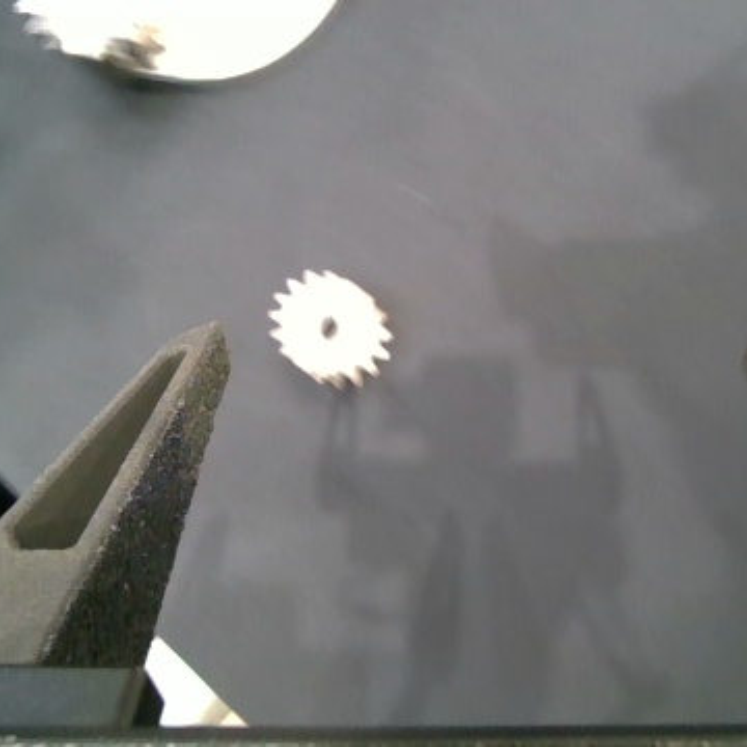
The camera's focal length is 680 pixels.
Prompt: Looking at the picture, what's the actual width of the gear at pixel (328, 333)?
Response: 4.9cm

Prompt: What's the camera's distance to the gear at pixel (328, 333)?
Response: 28.5cm

